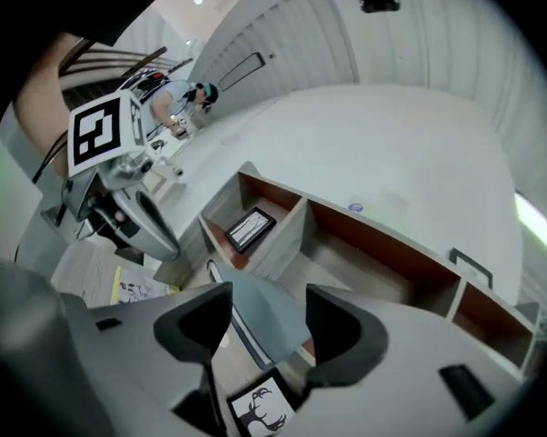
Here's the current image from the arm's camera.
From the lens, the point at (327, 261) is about 0.318 m away.
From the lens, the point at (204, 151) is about 1.540 m away.
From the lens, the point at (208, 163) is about 1.160 m away.
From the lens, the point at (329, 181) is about 0.438 m away.
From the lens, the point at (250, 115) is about 1.546 m away.
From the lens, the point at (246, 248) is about 0.412 m away.
